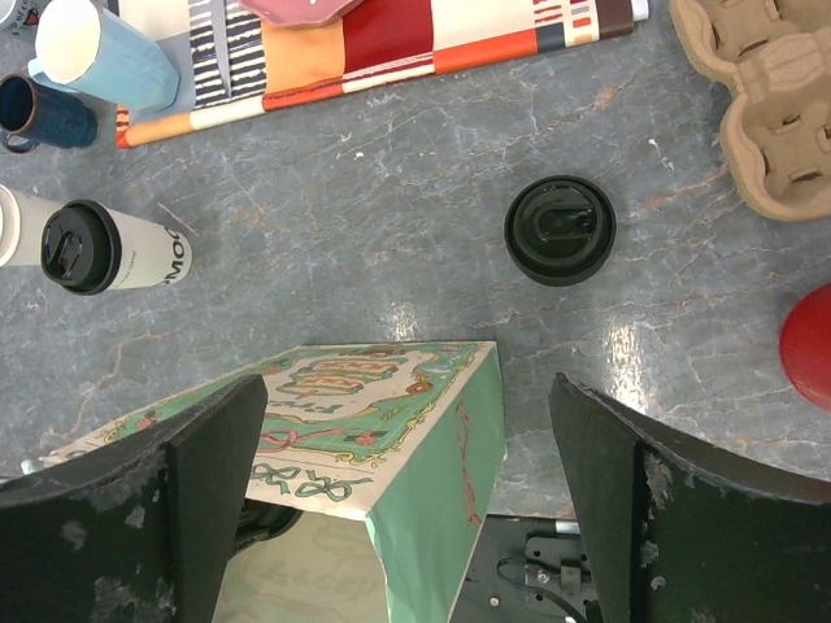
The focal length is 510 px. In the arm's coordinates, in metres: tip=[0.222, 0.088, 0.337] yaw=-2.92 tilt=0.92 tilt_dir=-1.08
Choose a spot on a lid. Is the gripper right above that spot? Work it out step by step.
Lid: pixel (561, 226)
Spot straight below the gripper: (529, 336)
Offset right in the picture ≈ 0.031 m
Offset up in the picture ≈ 0.089 m
Picture right, in the arm's axes = (cos(yaw), sin(yaw)) = (cos(-2.92), sin(-2.92)) = (-0.976, -0.220)
Picture up, in the arm's axes = (-sin(yaw), cos(yaw)) = (0.220, -0.976)
Move = offset right · picture right + offset up · picture up = 0.031 · (-0.976, -0.220) + 0.089 · (0.220, -0.976) = (-0.011, -0.094) m
Target = tip + move = (0.222, 0.088) + (-0.011, -0.094) = (0.211, -0.006) m
Distance to move = √((-0.011)² + (-0.094)²) = 0.095 m
Lined up (within 0.02 m)? 0.095 ≥ 0.02, so no
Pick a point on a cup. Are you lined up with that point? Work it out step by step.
Cup: pixel (99, 249)
Spot straight below the gripper: (529, 336)
Offset right in the picture ≈ -0.364 m
Offset up in the picture ≈ 0.082 m
Picture right, in the arm's axes = (cos(yaw), sin(yaw)) = (cos(-2.92), sin(-2.92)) = (-0.976, -0.220)
Picture up, in the arm's axes = (-sin(yaw), cos(yaw)) = (0.220, -0.976)
Move = offset right · picture right + offset up · picture up = -0.364 · (-0.976, -0.220) + 0.082 · (0.220, -0.976) = (0.373, 0.000) m
Target = tip + move = (0.222, 0.088) + (0.373, 0.000) = (0.595, 0.088) m
Distance to move = √(0.373² + 0.000²) = 0.373 m
Lined up (within 0.02 m)? 0.373 ≥ 0.02, so no
